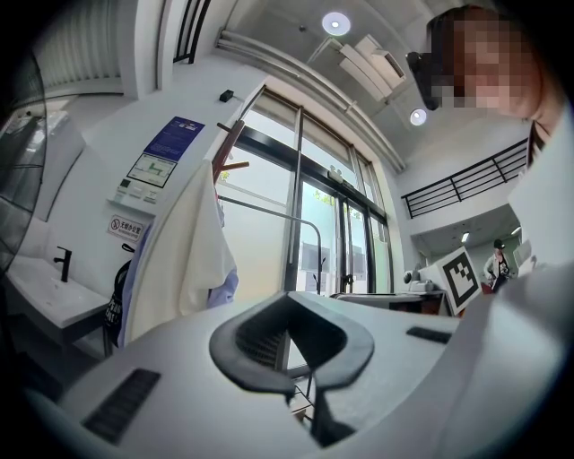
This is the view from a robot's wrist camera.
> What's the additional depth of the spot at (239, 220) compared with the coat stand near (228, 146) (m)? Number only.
0.79
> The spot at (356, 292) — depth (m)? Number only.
1.69
